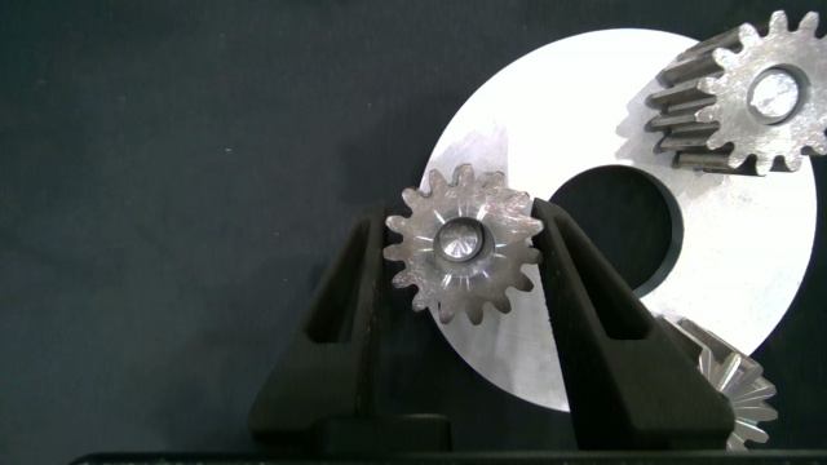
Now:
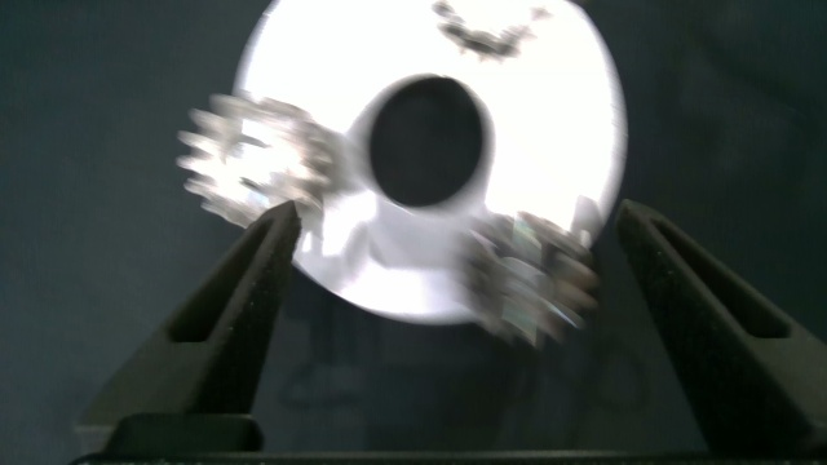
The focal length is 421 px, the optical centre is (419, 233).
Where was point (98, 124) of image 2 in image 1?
[285, 135]
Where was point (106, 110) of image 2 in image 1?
[298, 122]
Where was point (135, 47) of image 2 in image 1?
[347, 65]
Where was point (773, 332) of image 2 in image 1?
on the gripper
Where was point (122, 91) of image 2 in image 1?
[320, 106]
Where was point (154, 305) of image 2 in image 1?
[287, 328]
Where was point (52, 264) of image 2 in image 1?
[194, 263]
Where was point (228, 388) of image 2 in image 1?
on the gripper
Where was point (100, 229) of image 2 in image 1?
[254, 239]
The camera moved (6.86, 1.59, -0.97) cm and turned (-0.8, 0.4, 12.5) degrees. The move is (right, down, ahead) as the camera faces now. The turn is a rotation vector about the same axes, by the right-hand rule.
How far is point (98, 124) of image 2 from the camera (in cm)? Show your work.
In image 1: (285, 135)
Lens distortion: small
Without the rotation = (285, 135) rotated by (0.8, -0.4, -12.5) degrees = (263, 160)
Shift in x = 263 - 98 = 165 px
Pixels from centre = 263 - 419 = -156 px
Depth = (focal length * move right - pixels from centre * move ahead) / shift = (421 * 6.86 - (-156) * (-0.97)) / 165 = (2888.06 - 151.32) / 165 = 2736.74 / 165 = 16.6 cm
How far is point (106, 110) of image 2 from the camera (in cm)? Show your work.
In image 1: (298, 122)
Lens distortion: small
Without the rotation = (298, 122) rotated by (0.8, -0.4, -12.5) degrees = (272, 145)
Shift in x = 272 - 106 = 166 px
Pixels from centre = 272 - 419 = -147 px
Depth = (focal length * move right - pixels from centre * move ahead) / shift = (421 * 6.86 - (-147) * (-0.97)) / 166 = (2888.06 - 142.59) / 166 = 2745.47 / 166 = 16.5 cm
